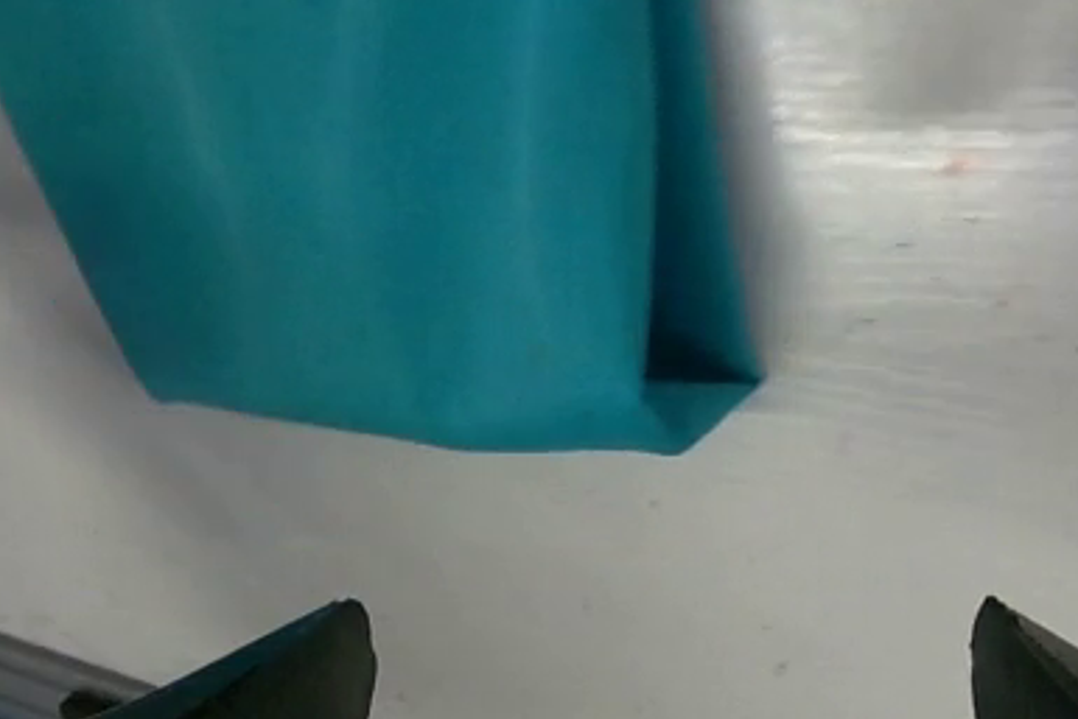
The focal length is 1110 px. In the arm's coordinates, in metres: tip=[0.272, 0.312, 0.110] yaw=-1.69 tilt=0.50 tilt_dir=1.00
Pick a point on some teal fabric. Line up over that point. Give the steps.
Teal fabric: at (357, 102)
Spot straight below the gripper: (899, 317)
Gap right in the image: about -0.119 m
Gap up in the image: about 0.029 m
Image right, in the arm's axes = (cos(yaw), sin(yaw)) = (cos(-1.69), sin(-1.69)) = (-0.119, -0.993)
Image up, in the arm's axes = (-sin(yaw), cos(yaw)) = (0.993, -0.119)
Move = gap right * image right + gap up * image up = -0.119 * (-0.119, -0.993) + 0.029 * (0.993, -0.119) = (0.043, 0.115) m
Target = tip + move = (0.272, 0.312) + (0.043, 0.115) = (0.315, 0.427) m
Distance to move = sqrt(0.043^2 + 0.115^2) = 0.123 m
Lined up to begin with (within 0.02 m)? 0.123 >= 0.02, so no
